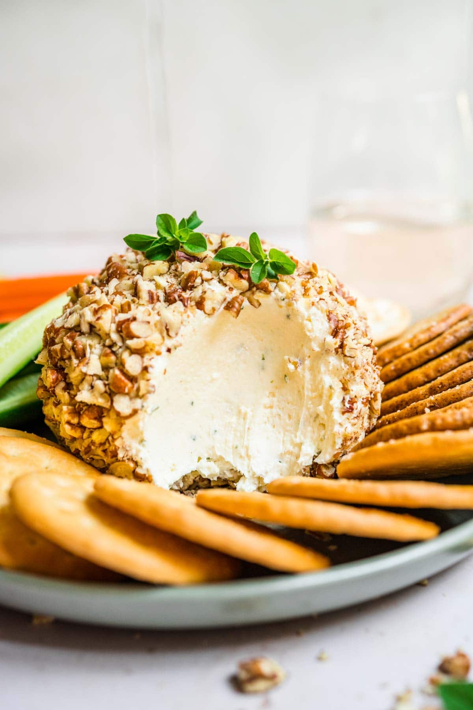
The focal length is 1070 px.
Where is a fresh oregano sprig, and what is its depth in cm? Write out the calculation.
Location: (170, 238)
Edges: (128, 245), (203, 234)
Apparent size = √((203 − 128)² + (245 − 234)²) = 76 px
Actual size ≈ 2.3 cm
Depth = focal length × actual size / apparent size = 1070 × 2.3 / 76 = 32.4 cm
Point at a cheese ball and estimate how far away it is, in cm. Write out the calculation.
Location: (208, 370)
Edges: (40, 362), (378, 379)
Apparent size = √((378 − 40)² + (379 − 362)²) = 338 px
Actual size ≈ 10.2 cm
Depth = focal length × actual size / apparent size = 1070 × 10.2 / 338 = 32.3 cm
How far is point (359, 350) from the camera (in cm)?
32.5
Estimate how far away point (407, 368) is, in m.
0.35
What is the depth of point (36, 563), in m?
0.26
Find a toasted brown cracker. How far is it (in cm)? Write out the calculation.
Location: (315, 514)
Edges: (196, 497), (439, 531)
Apparent size = √((439 − 196)² + (531 − 497)²) = 245 px
Actual size ≈ 5.9 cm
Depth = focal length × actual size / apparent size = 1070 × 5.9 / 245 = 25.8 cm
